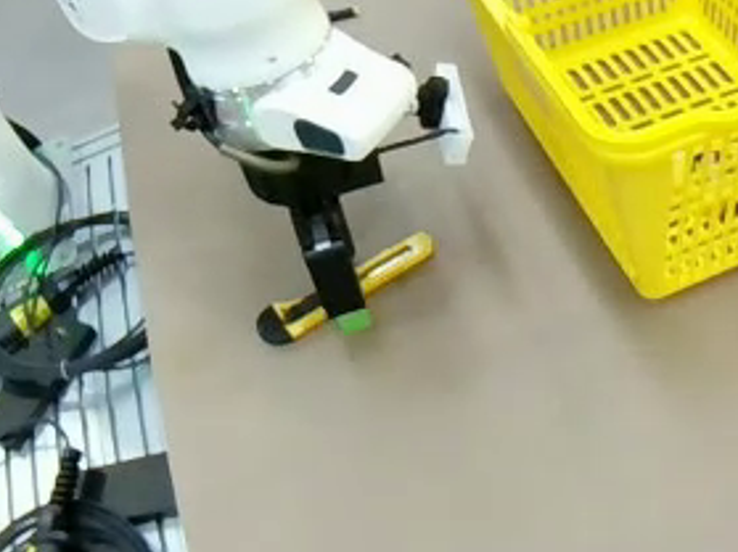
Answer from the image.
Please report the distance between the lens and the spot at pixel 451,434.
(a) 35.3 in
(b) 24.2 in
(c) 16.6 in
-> (b)
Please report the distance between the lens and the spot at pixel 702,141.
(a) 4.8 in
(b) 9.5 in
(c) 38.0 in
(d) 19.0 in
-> (d)
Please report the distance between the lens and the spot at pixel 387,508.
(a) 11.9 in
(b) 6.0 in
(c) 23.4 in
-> (c)
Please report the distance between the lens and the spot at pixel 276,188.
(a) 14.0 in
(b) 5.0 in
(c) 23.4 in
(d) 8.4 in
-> (c)
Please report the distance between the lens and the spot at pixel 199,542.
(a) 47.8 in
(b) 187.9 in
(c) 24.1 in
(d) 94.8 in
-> (c)
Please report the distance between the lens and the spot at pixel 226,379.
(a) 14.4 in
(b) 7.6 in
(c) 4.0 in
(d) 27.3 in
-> (d)
